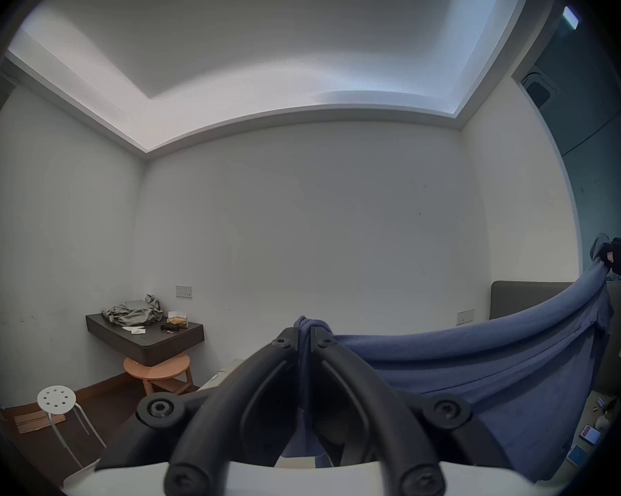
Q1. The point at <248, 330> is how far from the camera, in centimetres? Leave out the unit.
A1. 129

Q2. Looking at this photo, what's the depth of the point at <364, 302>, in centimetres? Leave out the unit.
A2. 124

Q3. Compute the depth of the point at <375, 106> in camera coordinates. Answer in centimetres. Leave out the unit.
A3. 122

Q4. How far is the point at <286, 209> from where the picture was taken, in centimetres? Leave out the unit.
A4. 135

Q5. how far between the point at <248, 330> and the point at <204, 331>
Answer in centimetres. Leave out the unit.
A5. 39

